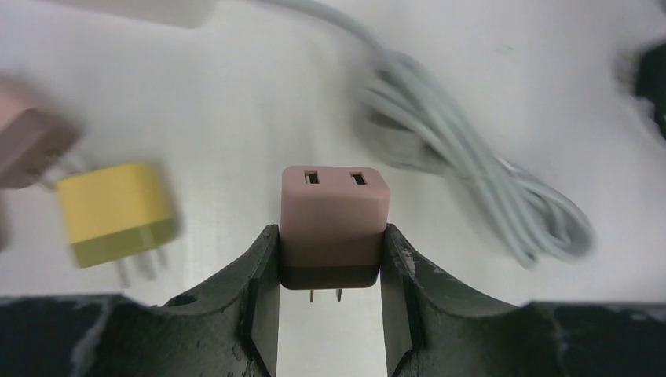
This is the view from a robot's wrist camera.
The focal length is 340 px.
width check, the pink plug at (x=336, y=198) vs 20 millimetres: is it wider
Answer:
Yes.
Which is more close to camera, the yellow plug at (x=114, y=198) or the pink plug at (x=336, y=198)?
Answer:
The pink plug.
